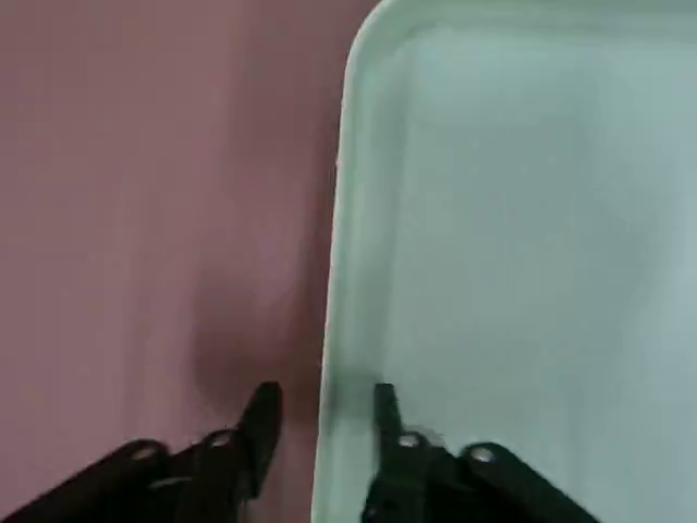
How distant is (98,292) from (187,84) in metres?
0.084

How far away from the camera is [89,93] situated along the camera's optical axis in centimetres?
15.0

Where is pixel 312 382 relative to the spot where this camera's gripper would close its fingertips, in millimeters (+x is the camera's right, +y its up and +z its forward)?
(-6, 7, 2)

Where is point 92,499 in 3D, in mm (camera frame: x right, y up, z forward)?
(-53, -48, 86)

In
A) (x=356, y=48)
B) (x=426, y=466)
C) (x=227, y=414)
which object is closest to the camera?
(x=426, y=466)

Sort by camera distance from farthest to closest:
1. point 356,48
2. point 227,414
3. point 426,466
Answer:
point 227,414, point 356,48, point 426,466

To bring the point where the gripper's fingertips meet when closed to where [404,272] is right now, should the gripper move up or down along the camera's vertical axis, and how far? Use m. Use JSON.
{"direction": "up", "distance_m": 0.049}

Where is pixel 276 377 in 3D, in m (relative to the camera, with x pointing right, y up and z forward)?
(-0.028, -0.041, 0.158)

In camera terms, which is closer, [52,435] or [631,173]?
[631,173]

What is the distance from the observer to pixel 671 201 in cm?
14.5

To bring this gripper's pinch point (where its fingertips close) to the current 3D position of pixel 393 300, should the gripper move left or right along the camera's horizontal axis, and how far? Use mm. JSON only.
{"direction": "right", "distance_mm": 24}

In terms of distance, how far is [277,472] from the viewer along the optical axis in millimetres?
163

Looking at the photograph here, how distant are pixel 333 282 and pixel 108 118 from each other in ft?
0.329

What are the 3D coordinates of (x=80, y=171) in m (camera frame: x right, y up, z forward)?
(-0.099, 0.035, 0.153)

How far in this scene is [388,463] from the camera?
0.319 ft

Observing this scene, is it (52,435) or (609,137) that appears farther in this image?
(52,435)

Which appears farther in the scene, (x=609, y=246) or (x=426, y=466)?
(x=609, y=246)

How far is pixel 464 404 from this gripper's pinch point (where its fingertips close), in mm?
51

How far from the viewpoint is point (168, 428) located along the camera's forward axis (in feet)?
0.538

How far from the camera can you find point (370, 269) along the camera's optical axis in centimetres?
15.2

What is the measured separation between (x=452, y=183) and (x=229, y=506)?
0.117 m

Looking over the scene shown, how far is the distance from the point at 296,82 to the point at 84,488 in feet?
0.428

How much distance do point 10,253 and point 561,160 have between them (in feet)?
0.671

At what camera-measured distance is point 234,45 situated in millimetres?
146

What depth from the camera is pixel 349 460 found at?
159mm

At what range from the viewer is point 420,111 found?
0.144 m

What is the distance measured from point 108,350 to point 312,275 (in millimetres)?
85
